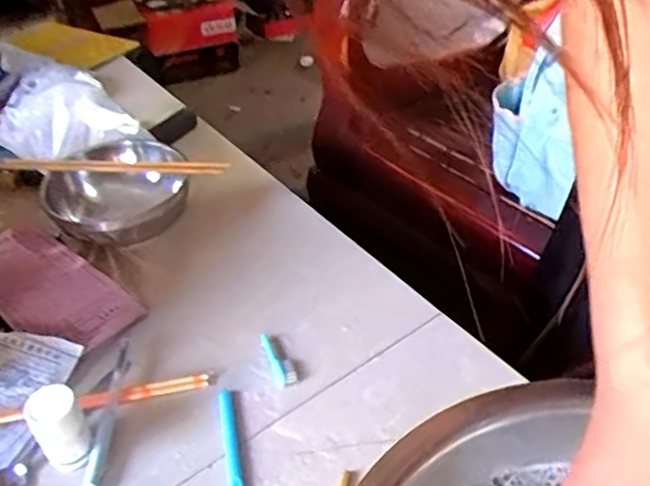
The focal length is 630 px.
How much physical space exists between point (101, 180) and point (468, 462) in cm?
49.6

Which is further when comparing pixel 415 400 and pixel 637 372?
pixel 415 400

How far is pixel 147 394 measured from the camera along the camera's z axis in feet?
1.693

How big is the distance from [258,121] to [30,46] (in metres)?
0.677

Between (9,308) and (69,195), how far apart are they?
15.3 centimetres

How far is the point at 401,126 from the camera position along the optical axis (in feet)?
3.582

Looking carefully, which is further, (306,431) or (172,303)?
(172,303)

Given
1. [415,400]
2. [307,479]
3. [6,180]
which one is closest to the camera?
[307,479]

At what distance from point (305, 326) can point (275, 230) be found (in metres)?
0.147

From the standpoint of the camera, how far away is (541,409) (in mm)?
373

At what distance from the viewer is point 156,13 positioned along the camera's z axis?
6.364 feet

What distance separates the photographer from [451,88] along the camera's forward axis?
3.789 ft

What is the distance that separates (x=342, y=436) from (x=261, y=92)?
1.498 metres

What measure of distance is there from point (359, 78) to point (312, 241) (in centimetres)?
43.1

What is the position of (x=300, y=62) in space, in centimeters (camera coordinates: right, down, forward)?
(-7.5, -55.7, 193.9)

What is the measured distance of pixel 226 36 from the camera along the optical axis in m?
1.916

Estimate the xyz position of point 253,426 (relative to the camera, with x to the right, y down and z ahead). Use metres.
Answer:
(-0.056, 0.144, 0.494)

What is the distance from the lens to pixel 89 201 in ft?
2.249

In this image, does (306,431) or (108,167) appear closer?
(306,431)

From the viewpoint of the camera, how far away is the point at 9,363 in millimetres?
529

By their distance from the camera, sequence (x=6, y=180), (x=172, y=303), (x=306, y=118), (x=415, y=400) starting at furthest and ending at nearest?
1. (x=306, y=118)
2. (x=6, y=180)
3. (x=172, y=303)
4. (x=415, y=400)

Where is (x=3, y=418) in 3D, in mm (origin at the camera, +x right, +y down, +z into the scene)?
(-255, 139, 499)

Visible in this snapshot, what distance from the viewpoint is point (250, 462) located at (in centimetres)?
46.9
